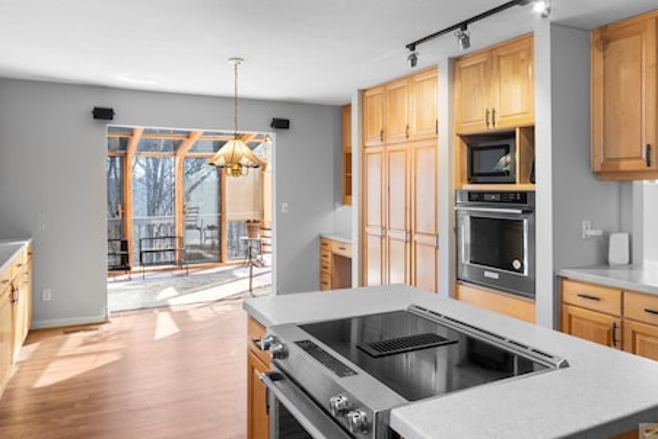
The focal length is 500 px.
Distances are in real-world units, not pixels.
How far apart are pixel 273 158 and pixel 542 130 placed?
3556 millimetres

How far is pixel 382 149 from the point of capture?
4.86 m

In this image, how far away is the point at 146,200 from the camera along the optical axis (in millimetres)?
8640

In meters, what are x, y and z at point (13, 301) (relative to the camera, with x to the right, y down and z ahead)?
(-2.31, 0.60, 3.69)

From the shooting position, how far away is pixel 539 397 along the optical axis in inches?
49.2

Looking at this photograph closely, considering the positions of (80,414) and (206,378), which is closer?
(80,414)

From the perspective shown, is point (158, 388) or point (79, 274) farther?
point (79, 274)

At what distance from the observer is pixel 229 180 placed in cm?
931

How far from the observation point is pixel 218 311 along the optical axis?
574 centimetres

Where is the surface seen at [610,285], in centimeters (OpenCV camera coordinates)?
(155, 36, 282)

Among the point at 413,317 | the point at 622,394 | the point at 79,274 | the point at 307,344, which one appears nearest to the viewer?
the point at 622,394

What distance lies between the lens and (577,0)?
8.79 ft

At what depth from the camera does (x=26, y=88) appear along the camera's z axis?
4754 millimetres

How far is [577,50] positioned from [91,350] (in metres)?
4.39

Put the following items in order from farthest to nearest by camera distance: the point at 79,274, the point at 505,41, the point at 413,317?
the point at 79,274, the point at 505,41, the point at 413,317

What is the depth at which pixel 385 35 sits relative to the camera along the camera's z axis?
3371 mm

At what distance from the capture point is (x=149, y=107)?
5279 mm

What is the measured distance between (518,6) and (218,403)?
3031 mm

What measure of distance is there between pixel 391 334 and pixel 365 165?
11.5 feet

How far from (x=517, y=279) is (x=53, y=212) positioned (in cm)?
430

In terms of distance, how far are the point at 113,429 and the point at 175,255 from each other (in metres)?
6.09

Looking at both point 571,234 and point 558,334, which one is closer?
point 558,334

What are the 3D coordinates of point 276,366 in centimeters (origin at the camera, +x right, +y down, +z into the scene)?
(-18, 51, 178)
